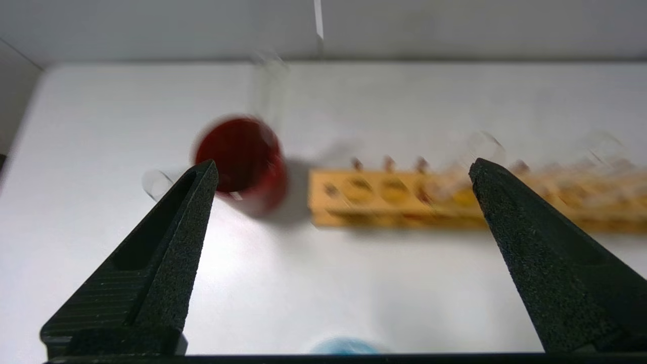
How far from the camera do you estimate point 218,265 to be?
0.354 m

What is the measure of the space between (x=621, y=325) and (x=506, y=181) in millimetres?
47

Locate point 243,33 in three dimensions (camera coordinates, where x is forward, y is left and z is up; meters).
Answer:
(0.401, 0.094, 0.180)

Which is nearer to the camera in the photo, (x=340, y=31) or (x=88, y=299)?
(x=88, y=299)

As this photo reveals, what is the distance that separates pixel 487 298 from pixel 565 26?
32.0 cm

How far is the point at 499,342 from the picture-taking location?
312 mm

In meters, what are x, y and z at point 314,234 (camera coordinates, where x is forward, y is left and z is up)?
(0.362, 0.006, -0.061)

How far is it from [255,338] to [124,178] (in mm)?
250

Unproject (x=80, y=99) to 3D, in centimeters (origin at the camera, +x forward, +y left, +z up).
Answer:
(44.9, 33.3, 11.1)

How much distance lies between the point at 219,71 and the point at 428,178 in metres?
0.327

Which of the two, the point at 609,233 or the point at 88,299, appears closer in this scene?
the point at 88,299

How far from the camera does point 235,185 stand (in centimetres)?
35.7

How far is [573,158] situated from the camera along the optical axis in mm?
376

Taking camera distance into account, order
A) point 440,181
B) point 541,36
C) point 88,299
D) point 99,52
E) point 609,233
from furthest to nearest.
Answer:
point 99,52
point 541,36
point 609,233
point 440,181
point 88,299

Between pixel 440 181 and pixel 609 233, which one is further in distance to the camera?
pixel 609 233

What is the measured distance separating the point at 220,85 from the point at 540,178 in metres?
0.389

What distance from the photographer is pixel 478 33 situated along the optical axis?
387 mm

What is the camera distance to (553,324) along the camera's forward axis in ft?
0.257

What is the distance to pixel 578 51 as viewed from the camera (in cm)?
40.6

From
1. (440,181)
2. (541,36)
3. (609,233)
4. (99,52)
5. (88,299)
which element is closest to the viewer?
(88,299)

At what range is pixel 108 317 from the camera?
0.203 ft

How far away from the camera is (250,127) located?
1.040 feet
